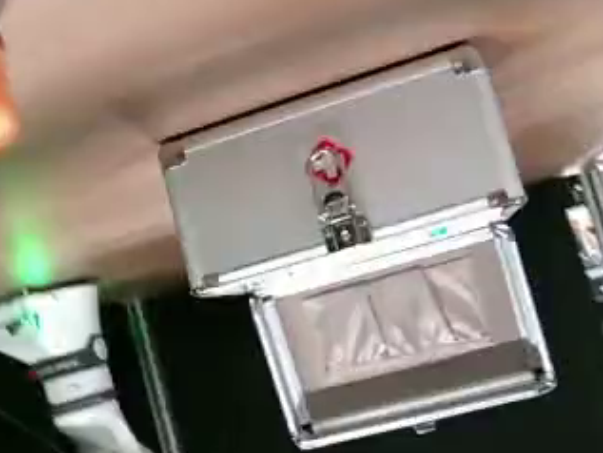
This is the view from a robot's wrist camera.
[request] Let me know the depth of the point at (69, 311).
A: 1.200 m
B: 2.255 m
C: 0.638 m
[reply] A
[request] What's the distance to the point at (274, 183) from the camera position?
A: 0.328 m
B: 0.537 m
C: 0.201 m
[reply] B
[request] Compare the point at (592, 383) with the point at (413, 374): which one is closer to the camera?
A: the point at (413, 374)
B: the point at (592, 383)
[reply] A
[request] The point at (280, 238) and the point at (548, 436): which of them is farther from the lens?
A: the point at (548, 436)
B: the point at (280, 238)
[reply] A
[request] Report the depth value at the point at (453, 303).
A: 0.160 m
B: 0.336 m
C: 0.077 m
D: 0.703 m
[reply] D
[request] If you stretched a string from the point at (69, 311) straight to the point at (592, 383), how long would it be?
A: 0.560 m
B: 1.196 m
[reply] B
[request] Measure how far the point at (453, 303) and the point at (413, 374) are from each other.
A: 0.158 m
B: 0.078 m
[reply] B
